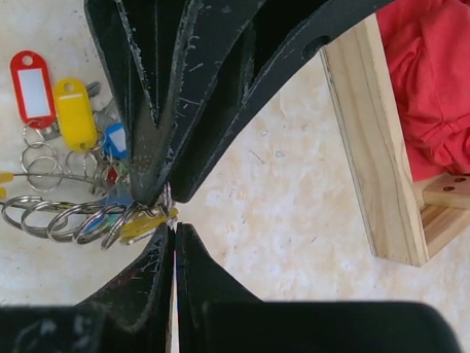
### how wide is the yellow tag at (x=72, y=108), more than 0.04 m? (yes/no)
No.

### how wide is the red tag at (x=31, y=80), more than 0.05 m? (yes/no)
No.

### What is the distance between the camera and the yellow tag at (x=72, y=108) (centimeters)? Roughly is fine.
Around 26 cm.

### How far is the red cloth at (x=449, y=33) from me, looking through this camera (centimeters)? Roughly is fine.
Around 34 cm.

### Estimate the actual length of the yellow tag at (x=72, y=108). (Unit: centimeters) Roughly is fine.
Around 5 cm.

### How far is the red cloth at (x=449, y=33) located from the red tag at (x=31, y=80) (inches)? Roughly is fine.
Around 13 in.

